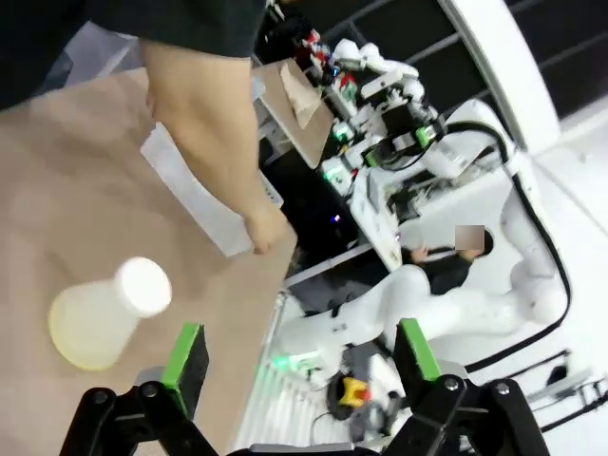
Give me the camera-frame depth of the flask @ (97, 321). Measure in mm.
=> Around 285 mm.
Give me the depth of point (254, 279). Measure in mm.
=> Around 698 mm.
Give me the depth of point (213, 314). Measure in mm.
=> Around 559 mm.
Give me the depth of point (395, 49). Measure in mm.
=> Around 4079 mm.
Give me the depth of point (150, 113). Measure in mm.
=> Around 648 mm.
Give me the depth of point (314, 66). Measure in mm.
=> Around 3581 mm.
